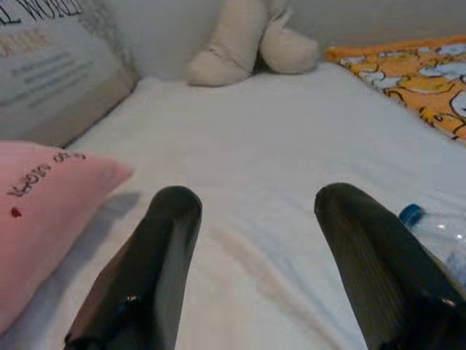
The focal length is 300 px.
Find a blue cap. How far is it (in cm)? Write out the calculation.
Location: (413, 213)
Endpoints: (405, 208), (418, 221)
Size in pixels = √((418 − 405)² + (221 − 208)²) = 18 px
True size ≈ 2.1 cm
Distance from the camera = focal length × true size ÷ size in pixels = 300 × 2.1 ÷ 18 = 35.0 cm
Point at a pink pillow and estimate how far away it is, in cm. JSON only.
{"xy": [54, 189], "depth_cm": 33.3}
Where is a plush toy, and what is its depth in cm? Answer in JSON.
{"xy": [250, 27], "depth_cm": 100.4}
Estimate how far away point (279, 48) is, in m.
1.023
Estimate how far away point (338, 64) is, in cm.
108.9
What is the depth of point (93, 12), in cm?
100.4
